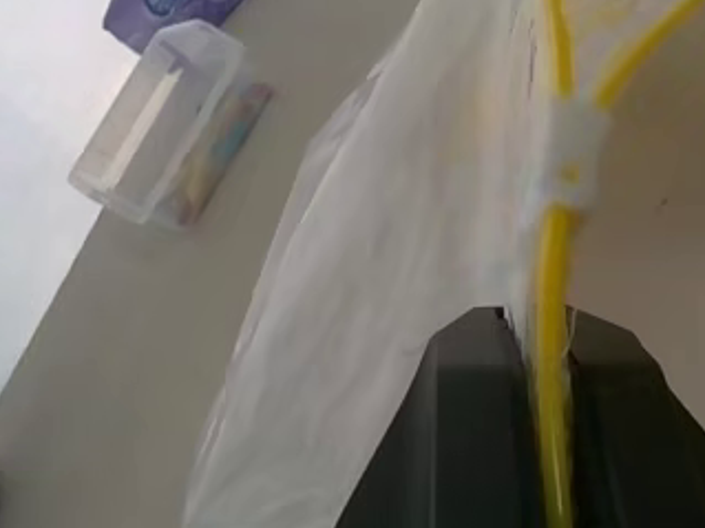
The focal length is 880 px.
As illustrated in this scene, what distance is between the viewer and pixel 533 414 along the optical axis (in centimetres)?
7.1

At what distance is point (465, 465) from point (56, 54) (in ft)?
2.757

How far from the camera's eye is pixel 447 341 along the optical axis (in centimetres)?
7.9

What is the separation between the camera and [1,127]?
0.820 m

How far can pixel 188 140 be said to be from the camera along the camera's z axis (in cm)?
45.7

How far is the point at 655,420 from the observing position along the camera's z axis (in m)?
0.069

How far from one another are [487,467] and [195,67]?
484 millimetres

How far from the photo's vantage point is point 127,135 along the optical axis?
535 millimetres

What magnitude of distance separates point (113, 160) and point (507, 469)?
0.495 metres

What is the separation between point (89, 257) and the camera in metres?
0.604

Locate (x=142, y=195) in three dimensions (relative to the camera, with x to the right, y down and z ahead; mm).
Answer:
(-107, -35, 466)

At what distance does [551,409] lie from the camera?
2.79 inches

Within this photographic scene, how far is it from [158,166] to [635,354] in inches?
16.77

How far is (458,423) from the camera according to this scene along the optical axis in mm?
68

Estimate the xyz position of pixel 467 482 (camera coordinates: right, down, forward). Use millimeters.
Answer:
(8, 16, 64)

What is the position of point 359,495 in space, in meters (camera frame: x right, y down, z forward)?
(0.001, 0.018, 0.070)
